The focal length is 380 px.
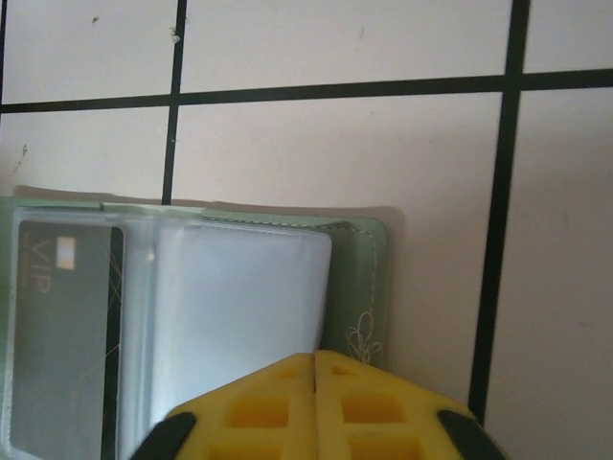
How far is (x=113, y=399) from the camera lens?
0.431 feet

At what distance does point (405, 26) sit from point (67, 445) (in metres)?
0.182

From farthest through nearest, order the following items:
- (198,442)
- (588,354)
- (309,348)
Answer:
(309,348) → (588,354) → (198,442)

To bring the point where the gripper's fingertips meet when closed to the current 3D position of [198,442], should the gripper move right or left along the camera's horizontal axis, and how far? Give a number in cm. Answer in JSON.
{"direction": "left", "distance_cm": 1.8}

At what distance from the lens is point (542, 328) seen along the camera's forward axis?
84mm

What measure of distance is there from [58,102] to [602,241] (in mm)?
183

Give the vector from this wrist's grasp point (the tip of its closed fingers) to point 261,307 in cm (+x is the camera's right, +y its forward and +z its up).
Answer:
(-1.5, 1.4, 1.4)

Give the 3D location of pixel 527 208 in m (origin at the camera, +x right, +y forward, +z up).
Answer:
(0.050, 0.085, 0.006)

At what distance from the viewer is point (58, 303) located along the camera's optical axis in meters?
0.143

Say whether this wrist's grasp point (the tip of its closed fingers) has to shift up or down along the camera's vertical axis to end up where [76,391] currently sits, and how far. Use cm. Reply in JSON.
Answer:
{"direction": "down", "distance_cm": 2.4}

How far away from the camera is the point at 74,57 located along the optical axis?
0.475 ft

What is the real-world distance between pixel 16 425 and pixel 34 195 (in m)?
0.095

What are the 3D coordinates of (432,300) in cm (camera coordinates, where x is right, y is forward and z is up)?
(3.1, 9.3, -1.6)

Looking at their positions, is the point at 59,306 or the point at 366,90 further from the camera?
the point at 59,306

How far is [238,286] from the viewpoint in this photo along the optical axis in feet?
0.362

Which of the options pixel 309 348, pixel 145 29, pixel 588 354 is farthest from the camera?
pixel 145 29

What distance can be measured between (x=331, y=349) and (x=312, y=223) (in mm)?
35

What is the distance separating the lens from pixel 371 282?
9.9 centimetres

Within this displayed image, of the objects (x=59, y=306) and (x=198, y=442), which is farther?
(x=59, y=306)

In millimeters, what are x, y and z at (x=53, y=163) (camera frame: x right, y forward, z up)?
(-101, 150, 28)

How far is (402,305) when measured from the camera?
0.096m

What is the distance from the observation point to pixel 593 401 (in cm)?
8.0

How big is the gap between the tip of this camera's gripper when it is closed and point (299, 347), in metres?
0.011

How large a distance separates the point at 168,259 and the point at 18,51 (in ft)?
0.397

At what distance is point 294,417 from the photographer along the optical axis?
6.3cm

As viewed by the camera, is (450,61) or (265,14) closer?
(450,61)

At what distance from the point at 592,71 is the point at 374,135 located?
0.048 metres
